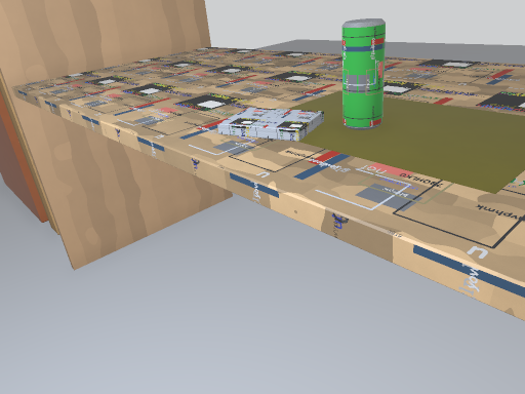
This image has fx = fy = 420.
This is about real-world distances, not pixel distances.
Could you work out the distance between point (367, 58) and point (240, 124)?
7.4 inches.
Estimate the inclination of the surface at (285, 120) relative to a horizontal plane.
0 deg.
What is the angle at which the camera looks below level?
27 deg.
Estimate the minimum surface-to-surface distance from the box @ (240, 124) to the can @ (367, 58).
1.2 inches.
